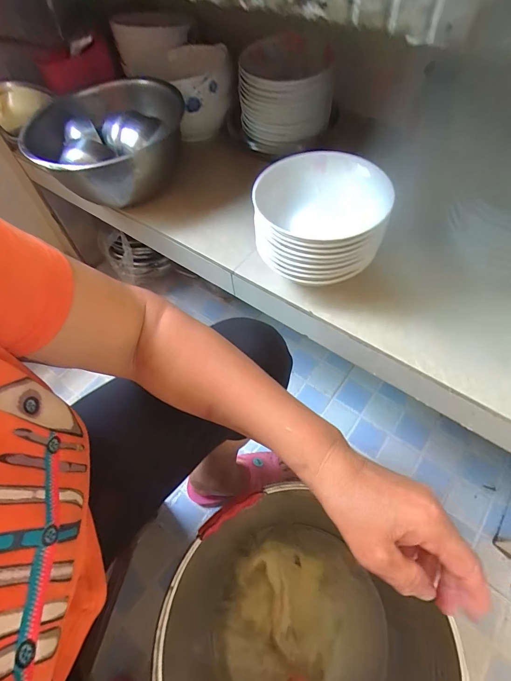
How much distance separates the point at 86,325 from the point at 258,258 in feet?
1.082

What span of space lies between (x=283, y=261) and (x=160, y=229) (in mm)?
279

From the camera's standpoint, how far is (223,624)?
50.9cm

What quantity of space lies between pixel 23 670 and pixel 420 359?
46.2 centimetres

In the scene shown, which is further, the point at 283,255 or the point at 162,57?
the point at 162,57

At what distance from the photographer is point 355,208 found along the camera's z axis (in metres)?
0.469

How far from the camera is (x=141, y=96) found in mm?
636

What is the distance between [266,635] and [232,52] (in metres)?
1.016

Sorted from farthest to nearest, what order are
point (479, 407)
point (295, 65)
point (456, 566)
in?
1. point (295, 65)
2. point (479, 407)
3. point (456, 566)

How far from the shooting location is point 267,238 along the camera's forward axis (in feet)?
1.495

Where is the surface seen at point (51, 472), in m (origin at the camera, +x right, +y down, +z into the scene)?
(-0.155, 0.100, 0.261)

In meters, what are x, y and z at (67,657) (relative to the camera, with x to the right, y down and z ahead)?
(-0.167, 0.282, 0.307)

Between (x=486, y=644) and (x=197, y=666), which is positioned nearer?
(x=197, y=666)

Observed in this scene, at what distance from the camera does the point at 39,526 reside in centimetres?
23.6

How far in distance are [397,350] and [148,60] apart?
0.795 metres

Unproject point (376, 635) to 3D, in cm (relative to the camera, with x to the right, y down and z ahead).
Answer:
(18.0, 43.9, 51.3)

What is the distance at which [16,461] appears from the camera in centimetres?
23.6

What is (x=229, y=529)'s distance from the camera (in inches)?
22.90

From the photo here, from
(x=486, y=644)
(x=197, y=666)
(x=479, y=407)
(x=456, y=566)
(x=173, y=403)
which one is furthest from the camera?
(x=486, y=644)

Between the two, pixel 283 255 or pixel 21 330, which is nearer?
pixel 21 330

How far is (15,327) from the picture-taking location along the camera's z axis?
0.243 meters

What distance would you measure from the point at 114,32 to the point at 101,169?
1.576 ft

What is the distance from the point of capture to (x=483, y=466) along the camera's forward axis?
74.3cm
